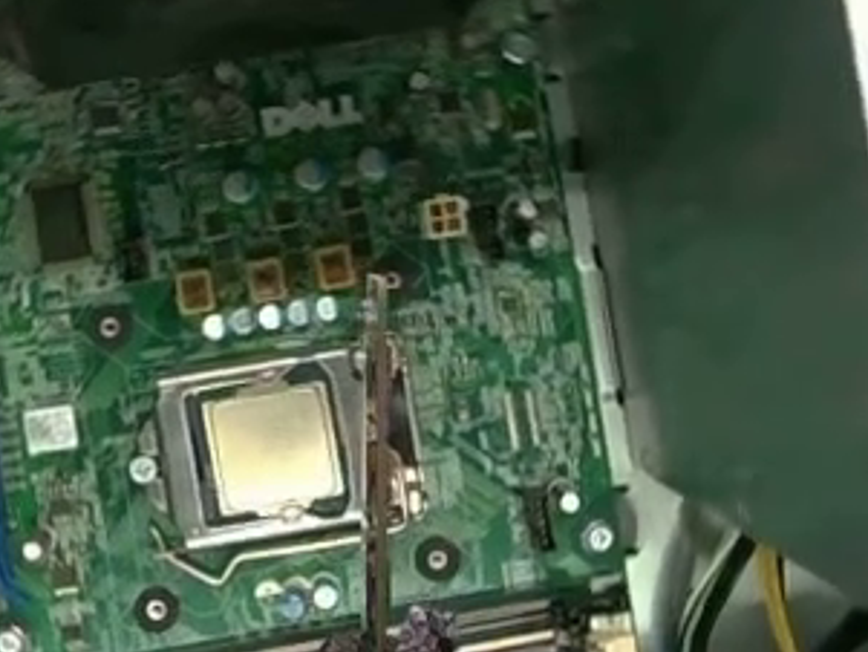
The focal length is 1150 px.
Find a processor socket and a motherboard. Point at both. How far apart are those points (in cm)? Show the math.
Processor socket: at (260, 437), depth ≈ 30.0 cm
Motherboard: at (4, 341), depth ≈ 30.4 cm
Gap across the image ≈ 7.3 cm
Depth gap = 30.4 − 30.0 = 0.4 cm
Straight-line distance = √(gap across the image² + depth gap²) = √(7.3² + 0.4²) = 7.3 cm
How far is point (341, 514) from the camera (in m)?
0.300
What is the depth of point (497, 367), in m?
0.308
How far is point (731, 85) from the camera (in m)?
0.213
